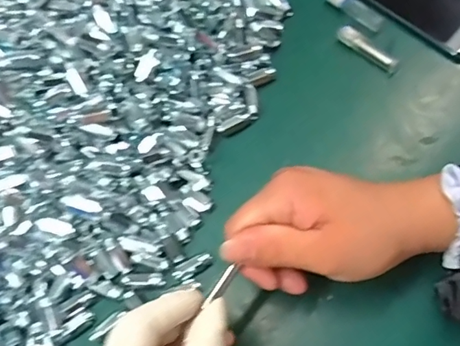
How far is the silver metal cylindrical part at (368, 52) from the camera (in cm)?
41.3
